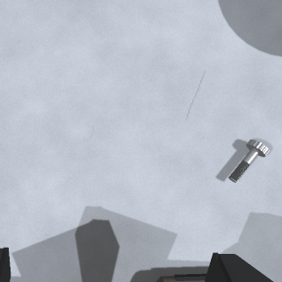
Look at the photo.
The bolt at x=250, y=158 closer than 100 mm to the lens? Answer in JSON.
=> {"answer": false}
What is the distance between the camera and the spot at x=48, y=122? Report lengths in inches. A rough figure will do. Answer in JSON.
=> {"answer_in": 8}
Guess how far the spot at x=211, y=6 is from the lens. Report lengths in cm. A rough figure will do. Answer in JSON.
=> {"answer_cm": 22}
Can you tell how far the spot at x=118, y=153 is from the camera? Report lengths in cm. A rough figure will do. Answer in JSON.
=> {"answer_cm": 21}
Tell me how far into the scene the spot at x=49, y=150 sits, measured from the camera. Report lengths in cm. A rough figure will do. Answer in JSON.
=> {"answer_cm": 20}
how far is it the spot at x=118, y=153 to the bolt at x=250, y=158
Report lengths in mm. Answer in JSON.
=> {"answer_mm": 74}
